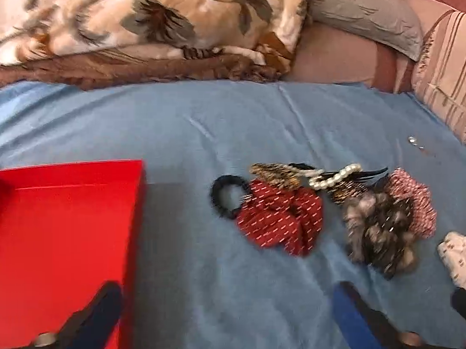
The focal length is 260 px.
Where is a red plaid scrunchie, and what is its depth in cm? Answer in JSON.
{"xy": [274, 216], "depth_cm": 24.1}
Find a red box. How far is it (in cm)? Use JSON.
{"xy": [41, 235], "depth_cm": 22.5}
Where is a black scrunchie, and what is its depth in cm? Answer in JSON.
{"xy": [224, 181], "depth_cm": 30.0}
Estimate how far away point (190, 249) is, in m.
0.242
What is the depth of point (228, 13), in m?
0.403
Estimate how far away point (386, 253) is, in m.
0.210
